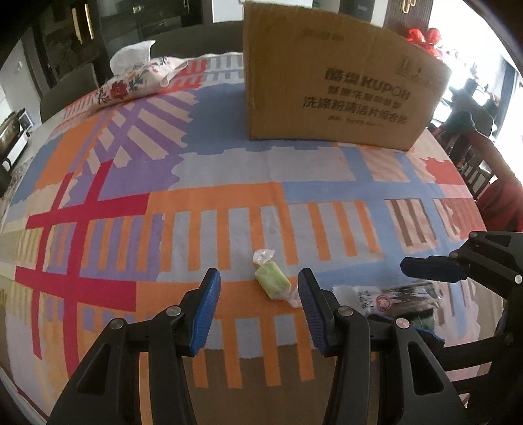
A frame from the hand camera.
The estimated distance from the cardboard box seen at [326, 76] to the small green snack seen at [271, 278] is 17.4 cm.
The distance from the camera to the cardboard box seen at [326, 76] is 13.6 cm.
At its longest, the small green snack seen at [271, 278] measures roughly 2.9 cm.
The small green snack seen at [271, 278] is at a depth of 13.2 cm.
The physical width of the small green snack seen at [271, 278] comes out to 1.7 cm.
